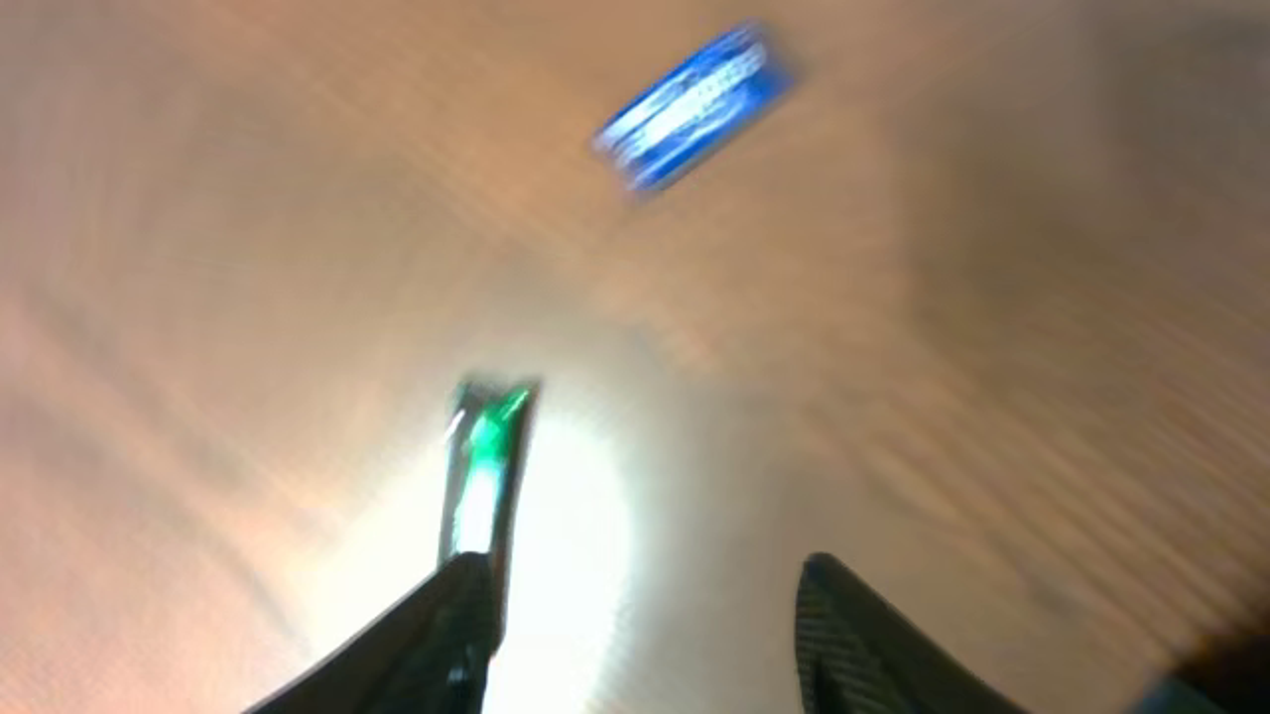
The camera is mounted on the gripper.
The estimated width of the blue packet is 4.2 centimeters.
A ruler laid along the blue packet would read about 9.6 centimeters.
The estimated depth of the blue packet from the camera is 30.8 centimeters.
